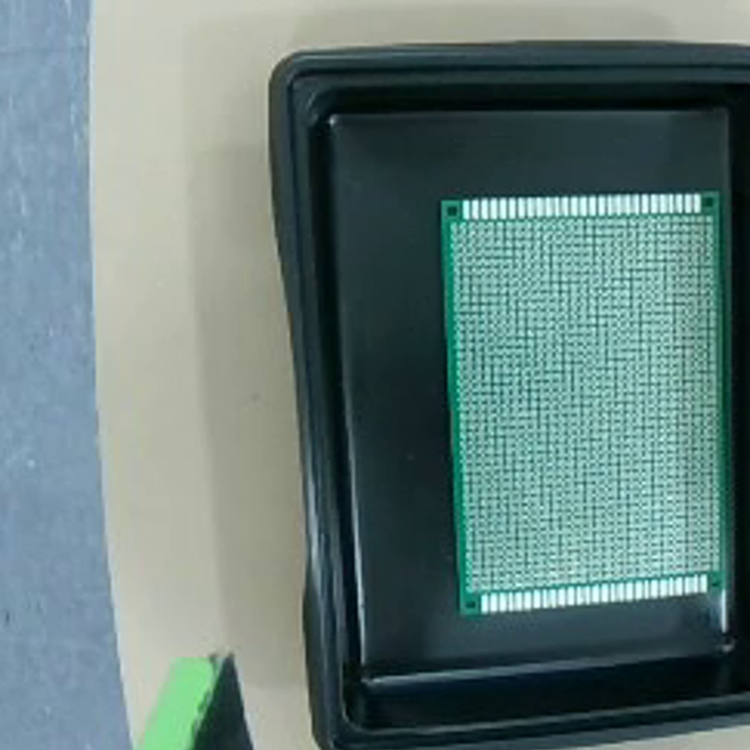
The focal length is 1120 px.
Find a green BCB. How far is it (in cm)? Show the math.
Pixel: (587, 408)
Edge pixels: (580, 198), (596, 605)
Size in the image = sqrt((596 - 580)**2 + (605 - 198)**2) = 407 px
Actual size ~ 11.9 cm
Distance = focal length * actual size / size in the image = 1120 * 11.9 / 407 = 32.7 cm
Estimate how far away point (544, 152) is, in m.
0.307
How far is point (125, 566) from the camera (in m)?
0.302
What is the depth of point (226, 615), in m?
0.307
